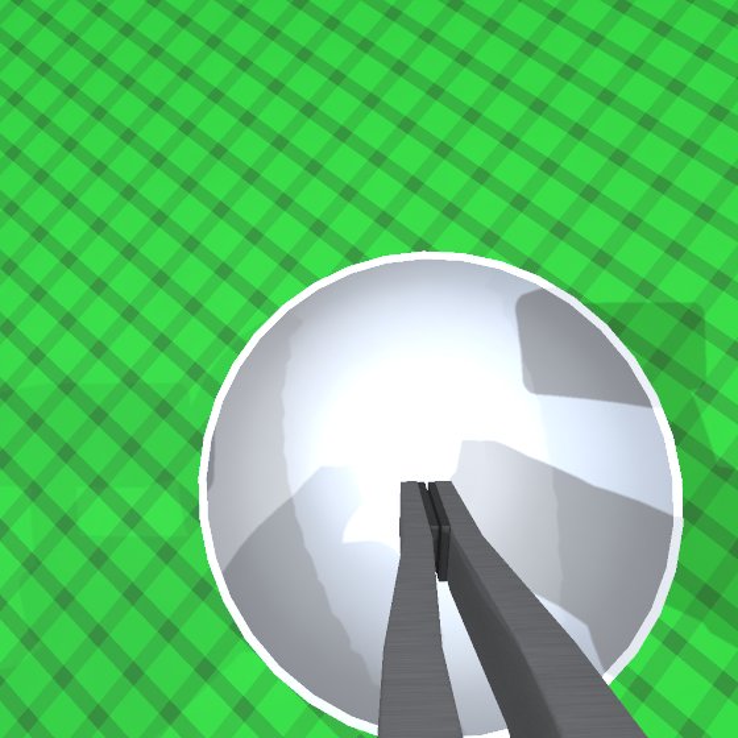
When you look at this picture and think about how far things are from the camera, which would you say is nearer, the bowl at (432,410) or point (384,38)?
The nearer one is the bowl at (432,410).
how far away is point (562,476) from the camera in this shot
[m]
Around 0.150 m.
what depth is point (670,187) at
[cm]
The depth is 18.2 cm.
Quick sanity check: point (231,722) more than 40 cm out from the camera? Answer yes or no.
no
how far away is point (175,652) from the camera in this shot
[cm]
17.1 cm, roughly.
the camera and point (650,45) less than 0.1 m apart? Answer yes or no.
no
